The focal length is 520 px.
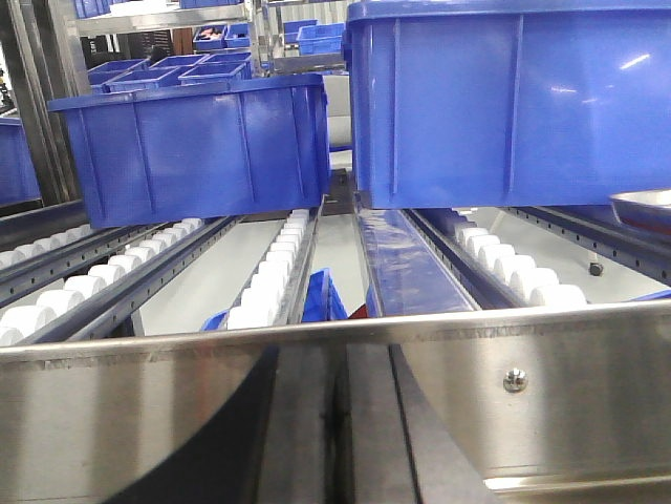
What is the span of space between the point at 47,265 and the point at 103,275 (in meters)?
0.177

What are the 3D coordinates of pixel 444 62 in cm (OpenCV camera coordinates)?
(10.3, -14.2, 44.5)

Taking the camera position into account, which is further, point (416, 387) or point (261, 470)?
point (416, 387)

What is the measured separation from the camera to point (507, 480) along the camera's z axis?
0.198 m

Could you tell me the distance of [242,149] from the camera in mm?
672

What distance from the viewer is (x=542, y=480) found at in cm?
19.8

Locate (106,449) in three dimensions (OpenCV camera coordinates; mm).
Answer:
(-84, 85, 202)

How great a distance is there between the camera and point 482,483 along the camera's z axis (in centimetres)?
7.0

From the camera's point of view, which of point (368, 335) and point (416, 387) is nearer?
point (416, 387)

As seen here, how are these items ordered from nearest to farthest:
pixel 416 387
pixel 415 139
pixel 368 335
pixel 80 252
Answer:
pixel 416 387 < pixel 368 335 < pixel 415 139 < pixel 80 252

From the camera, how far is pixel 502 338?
19.4 cm

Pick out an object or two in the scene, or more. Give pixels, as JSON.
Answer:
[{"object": "tray", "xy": [642, 206]}]

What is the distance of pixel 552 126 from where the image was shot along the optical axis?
1.516ft

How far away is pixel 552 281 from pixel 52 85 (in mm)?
823

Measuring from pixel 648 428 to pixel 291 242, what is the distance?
0.343m

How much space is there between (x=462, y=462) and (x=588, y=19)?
0.453 m

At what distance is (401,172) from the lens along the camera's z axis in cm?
48.6

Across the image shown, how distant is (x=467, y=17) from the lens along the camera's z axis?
0.427 meters
